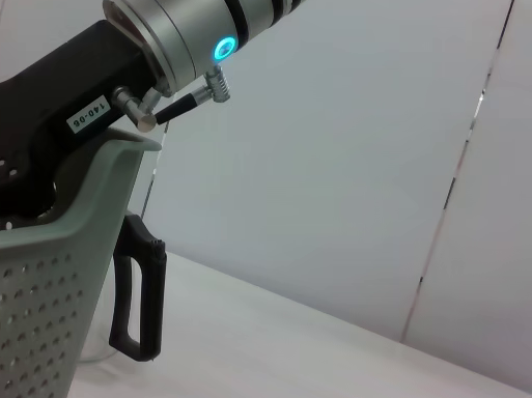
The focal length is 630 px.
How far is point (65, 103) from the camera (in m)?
0.29
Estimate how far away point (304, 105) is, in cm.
84.9
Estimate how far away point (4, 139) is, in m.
0.29
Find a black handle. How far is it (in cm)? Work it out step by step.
Location: (136, 244)
Edges: (133, 358), (142, 222)
Apparent size = sqrt((142 - 133)^2 + (358 - 222)^2) = 136 px
True size ≈ 10.4 cm
Distance = focal length * true size / apparent size = 630 * 10.4 / 136 = 48.2 cm
